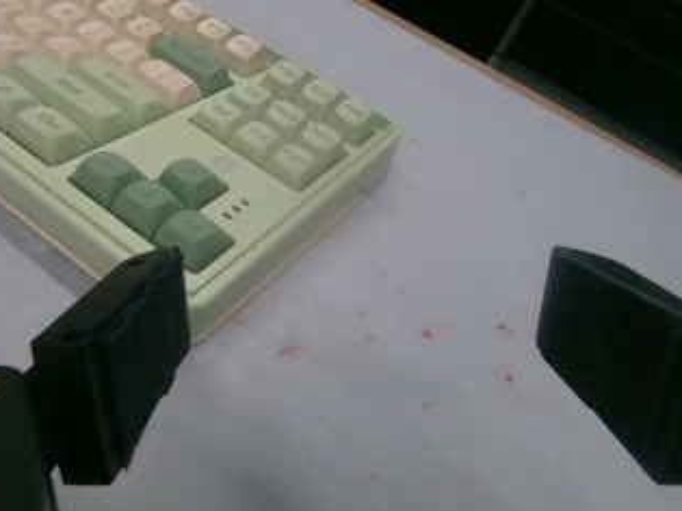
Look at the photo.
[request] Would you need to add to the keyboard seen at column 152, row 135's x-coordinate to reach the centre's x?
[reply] yes
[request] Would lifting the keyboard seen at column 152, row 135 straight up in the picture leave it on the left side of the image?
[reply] yes
